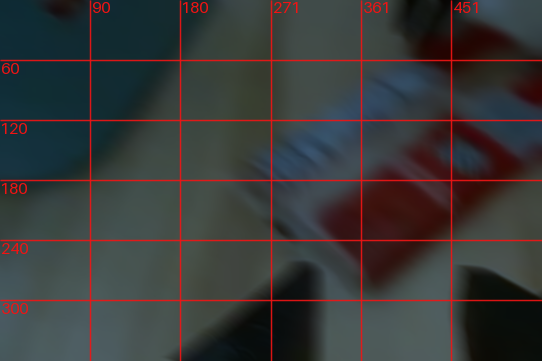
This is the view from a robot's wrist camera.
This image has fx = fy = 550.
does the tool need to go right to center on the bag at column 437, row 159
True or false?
True.
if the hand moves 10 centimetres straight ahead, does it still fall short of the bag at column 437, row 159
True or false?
True.
